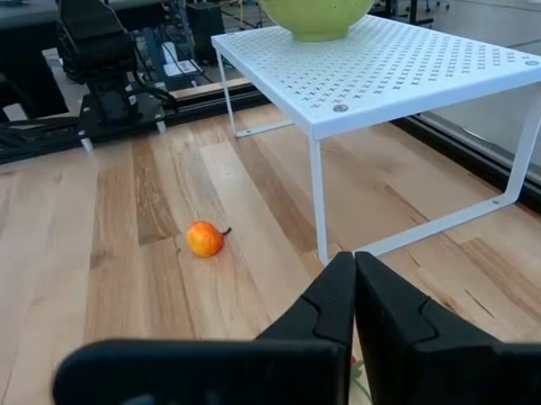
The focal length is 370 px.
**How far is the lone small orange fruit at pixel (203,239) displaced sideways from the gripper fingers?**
Left by 11.6 cm

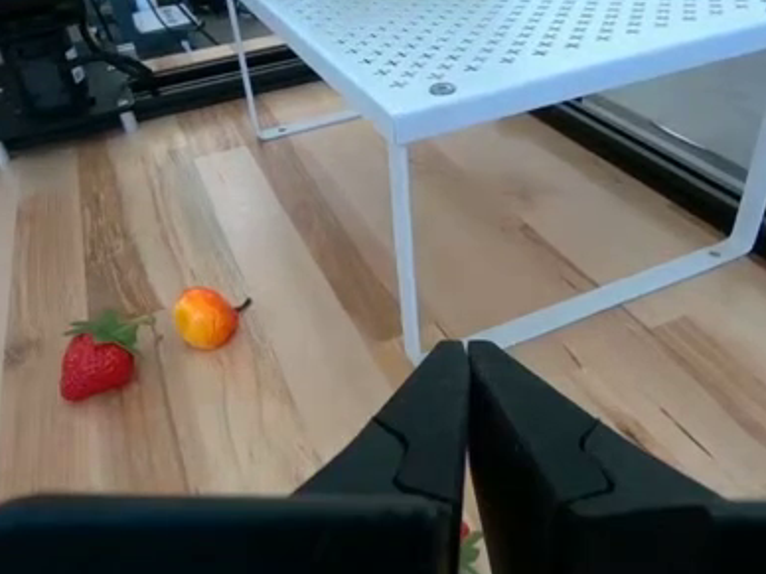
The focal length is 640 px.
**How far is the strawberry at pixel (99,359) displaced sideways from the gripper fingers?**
Left by 15.8 cm

